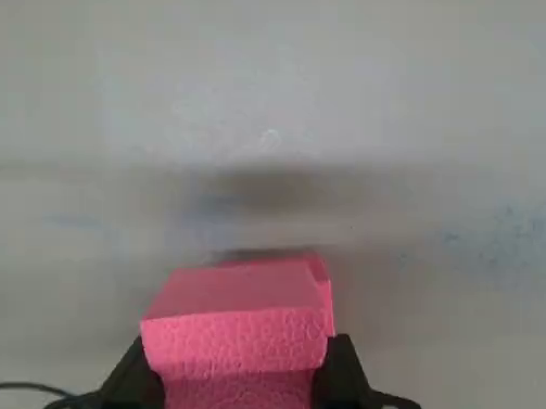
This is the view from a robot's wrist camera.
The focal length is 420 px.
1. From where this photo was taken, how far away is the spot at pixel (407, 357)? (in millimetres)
About 271 millimetres.
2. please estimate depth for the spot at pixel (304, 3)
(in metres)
About 0.245 metres.
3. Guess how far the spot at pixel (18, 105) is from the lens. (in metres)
About 0.251 metres.
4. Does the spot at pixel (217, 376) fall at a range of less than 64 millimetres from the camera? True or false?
False.
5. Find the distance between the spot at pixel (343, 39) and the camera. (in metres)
About 0.248 metres.
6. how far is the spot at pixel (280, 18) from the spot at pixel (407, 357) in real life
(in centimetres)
About 22.6 centimetres.
